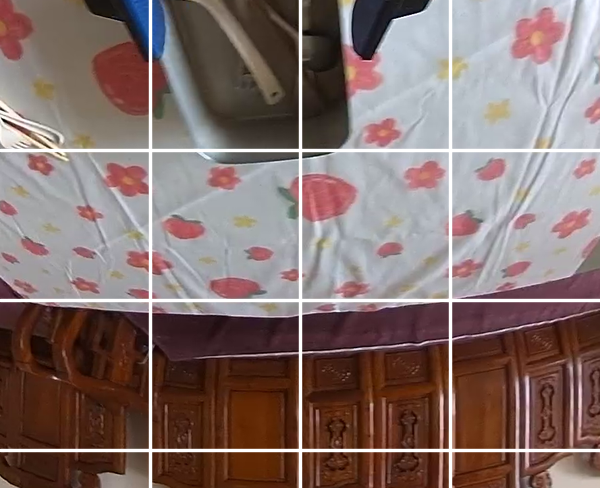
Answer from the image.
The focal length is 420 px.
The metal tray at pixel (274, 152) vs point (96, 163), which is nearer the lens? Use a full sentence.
For the metal tray at pixel (274, 152) versus point (96, 163), closer to the camera is the metal tray at pixel (274, 152).
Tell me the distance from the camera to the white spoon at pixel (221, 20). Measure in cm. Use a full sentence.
Relative to the camera, the white spoon at pixel (221, 20) sits at a depth of 24.7cm.
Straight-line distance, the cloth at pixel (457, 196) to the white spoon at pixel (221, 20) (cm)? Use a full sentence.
The distance separating the cloth at pixel (457, 196) and the white spoon at pixel (221, 20) is roughly 32.2cm.
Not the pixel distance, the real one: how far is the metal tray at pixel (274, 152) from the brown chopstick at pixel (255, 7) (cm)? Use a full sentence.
The segment joining the metal tray at pixel (274, 152) and the brown chopstick at pixel (255, 7) has a length of 11.4cm.
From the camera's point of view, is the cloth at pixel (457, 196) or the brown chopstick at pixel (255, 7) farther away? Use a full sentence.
When the brown chopstick at pixel (255, 7) and the cloth at pixel (457, 196) are compared by camera distance, the farther is the cloth.
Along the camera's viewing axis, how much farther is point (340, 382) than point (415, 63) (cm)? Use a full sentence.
Relative to point (415, 63), point (340, 382) is further back by 94.8cm.
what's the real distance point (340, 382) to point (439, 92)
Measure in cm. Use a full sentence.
The Euclidean distance from point (340, 382) to point (439, 92) measures 108.0cm.
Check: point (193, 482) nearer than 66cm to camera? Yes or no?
no
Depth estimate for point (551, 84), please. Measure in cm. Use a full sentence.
The depth at point (551, 84) is 31.6cm.
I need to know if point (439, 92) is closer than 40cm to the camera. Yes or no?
yes
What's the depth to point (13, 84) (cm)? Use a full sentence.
Looking through the camera, point (13, 84) is about 30.3cm away.
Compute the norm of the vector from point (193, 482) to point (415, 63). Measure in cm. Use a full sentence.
The direct distance between point (193, 482) and point (415, 63) works out to 133.1cm.
